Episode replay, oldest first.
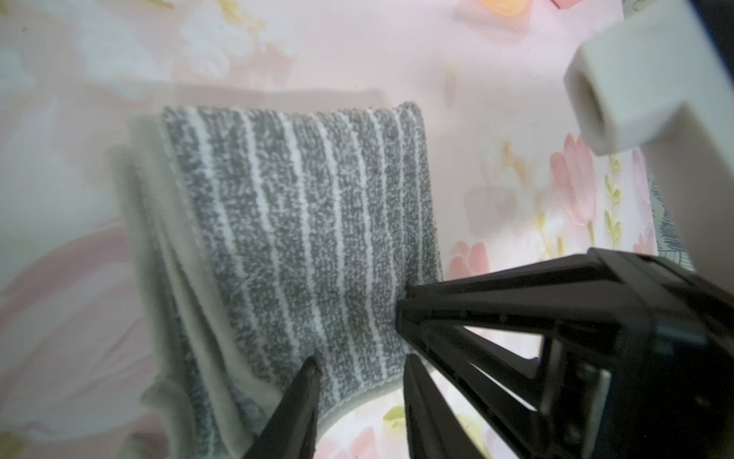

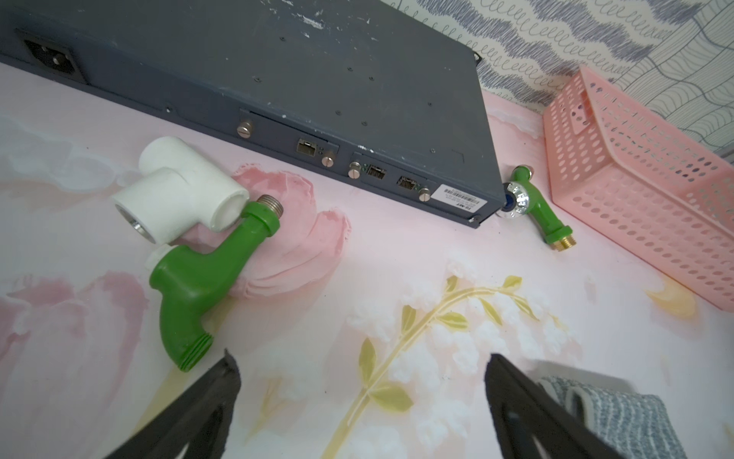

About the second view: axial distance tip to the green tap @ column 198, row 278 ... 2.3 inches.
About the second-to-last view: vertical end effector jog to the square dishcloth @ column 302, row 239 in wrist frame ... 1.5 inches up.
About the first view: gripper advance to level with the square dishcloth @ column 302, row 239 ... 1.0 inches.
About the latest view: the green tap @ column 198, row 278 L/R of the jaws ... Left.
